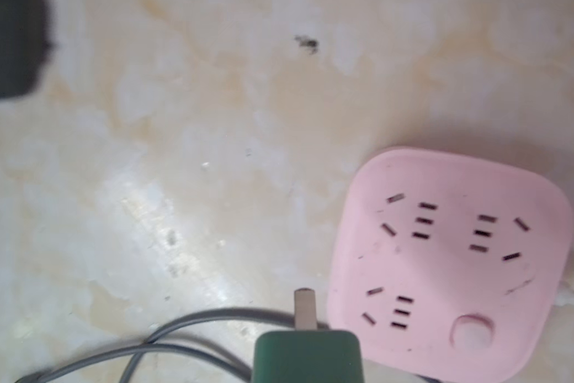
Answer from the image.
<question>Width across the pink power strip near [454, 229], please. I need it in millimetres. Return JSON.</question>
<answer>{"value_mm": 96}</answer>
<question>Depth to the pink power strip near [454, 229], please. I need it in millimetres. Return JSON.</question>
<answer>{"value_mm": 160}</answer>
